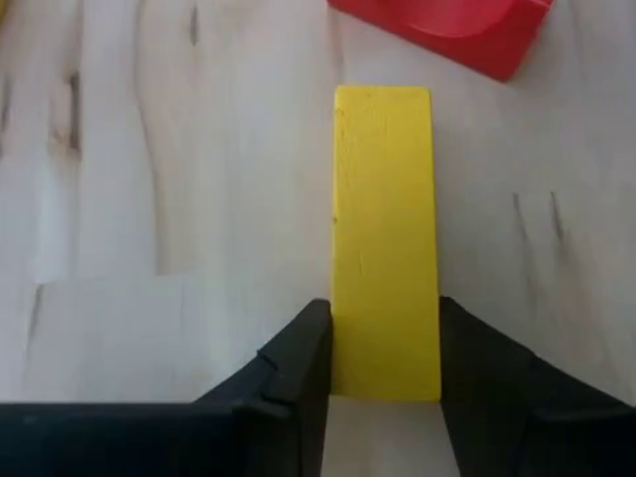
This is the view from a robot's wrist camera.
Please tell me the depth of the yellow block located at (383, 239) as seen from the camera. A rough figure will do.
4 in

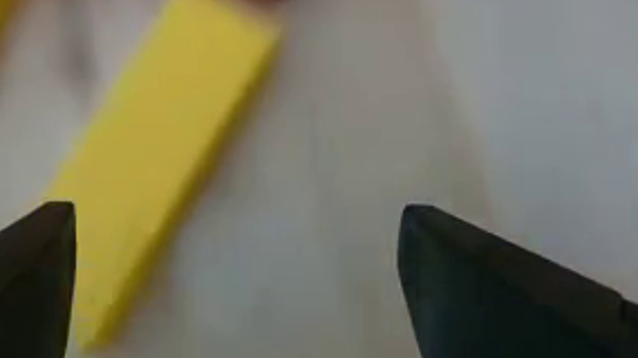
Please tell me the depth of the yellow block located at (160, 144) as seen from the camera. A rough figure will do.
6 in

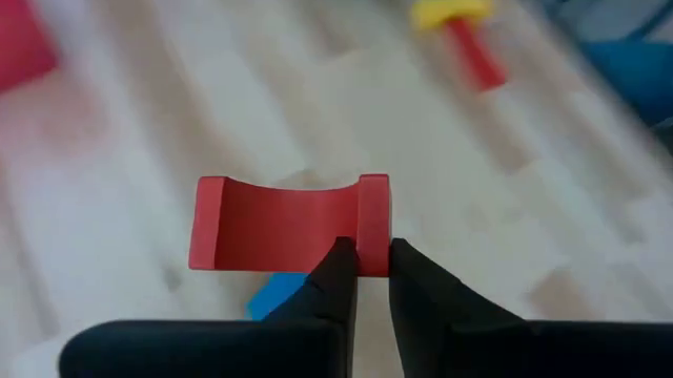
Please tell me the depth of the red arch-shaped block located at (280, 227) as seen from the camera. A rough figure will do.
5 in

